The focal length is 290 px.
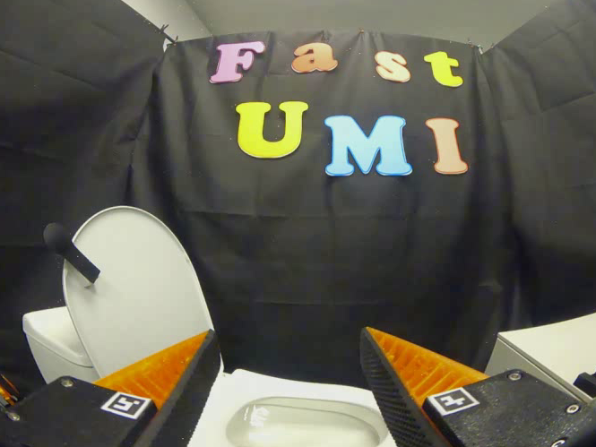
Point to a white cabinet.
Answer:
(591, 351)

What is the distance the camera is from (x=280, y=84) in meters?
1.219

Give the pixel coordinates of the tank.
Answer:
(55, 342)

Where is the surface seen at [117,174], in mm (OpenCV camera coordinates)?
(-797, -242, 1112)

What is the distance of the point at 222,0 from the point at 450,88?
2.145 m

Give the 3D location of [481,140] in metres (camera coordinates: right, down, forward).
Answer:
(0.863, -0.433, 1.131)

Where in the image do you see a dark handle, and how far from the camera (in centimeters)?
[72, 253], 30.4 centimeters

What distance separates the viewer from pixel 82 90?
853 millimetres

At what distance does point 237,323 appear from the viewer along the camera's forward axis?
1148mm

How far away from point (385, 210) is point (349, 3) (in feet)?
6.677

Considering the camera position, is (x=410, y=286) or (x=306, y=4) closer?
(x=410, y=286)

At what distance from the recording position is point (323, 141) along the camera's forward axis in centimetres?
118.1

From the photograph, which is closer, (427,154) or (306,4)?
(427,154)

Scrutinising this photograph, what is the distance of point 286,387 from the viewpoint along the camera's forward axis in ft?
1.844

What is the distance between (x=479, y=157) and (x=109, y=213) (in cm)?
138.9

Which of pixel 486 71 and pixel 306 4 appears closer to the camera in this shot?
pixel 486 71

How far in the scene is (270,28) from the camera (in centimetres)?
212.6

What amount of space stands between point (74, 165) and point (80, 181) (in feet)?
0.258

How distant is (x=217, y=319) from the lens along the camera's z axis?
1.152 m

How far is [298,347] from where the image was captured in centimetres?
113.4
